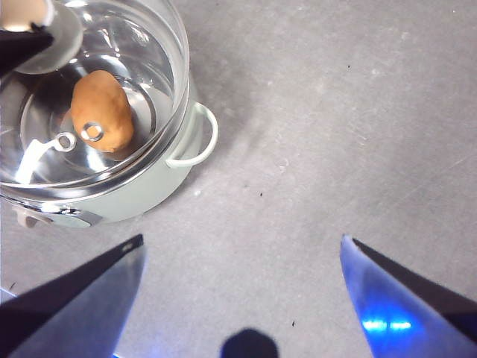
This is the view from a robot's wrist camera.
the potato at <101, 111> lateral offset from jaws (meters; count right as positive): -0.152
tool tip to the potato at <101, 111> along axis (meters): 0.247
